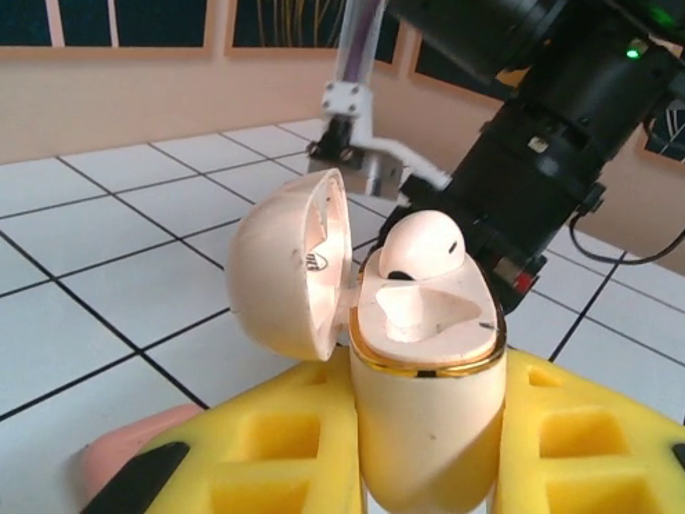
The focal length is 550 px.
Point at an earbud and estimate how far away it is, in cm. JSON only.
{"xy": [424, 248], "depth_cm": 9.3}
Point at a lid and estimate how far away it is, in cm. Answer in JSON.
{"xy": [290, 261], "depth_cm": 6.7}
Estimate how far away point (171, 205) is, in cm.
51.0
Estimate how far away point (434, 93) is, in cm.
82.6
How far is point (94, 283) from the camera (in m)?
0.38
